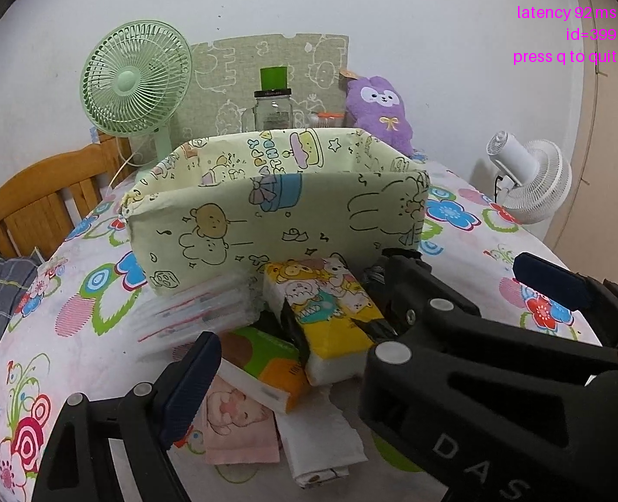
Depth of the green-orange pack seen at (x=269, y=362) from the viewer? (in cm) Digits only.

12.0

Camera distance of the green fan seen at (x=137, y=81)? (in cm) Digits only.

29.2

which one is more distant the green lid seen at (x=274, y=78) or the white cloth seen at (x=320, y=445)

green lid

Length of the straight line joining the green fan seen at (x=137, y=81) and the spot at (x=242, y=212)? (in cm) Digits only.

37.5

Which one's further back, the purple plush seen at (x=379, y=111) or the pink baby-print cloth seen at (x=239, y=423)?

purple plush

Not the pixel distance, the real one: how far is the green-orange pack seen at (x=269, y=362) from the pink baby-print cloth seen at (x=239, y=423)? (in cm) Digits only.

4.0

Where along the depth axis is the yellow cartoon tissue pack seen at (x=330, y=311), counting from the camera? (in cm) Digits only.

12.8

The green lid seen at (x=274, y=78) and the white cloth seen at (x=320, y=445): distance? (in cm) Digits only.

52.7

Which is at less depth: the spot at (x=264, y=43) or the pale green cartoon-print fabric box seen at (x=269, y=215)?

pale green cartoon-print fabric box seen at (x=269, y=215)

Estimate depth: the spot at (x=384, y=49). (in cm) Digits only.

50.7

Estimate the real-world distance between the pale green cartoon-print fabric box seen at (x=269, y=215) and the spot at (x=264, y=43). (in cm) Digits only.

56.7

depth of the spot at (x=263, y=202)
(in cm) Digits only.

14.1

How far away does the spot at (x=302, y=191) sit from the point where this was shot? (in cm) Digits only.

14.1

